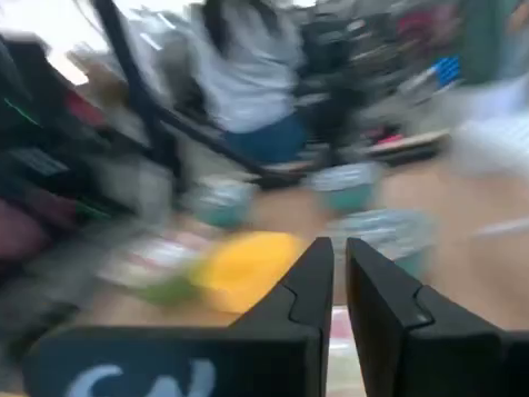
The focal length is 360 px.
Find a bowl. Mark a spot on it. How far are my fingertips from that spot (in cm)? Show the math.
Where the fingertips would meet: at (340, 263), depth ≈ 10.9 cm
Bowl: at (345, 184), depth ≈ 62.6 cm
Ahead = object depth - fingertip depth = 62.6 - 10.9 = 51.7 cm
Right of the fingertips ≈ 5.7 cm
Down from the fingertips ≈ -4.8 cm
Total distance = √(ahead² + right² + down²) = √(51.7² + 5.7² + (-4.8)²) = 52.2 cm
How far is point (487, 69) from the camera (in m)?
0.626
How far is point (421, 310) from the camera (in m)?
0.063
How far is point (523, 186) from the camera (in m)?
0.593
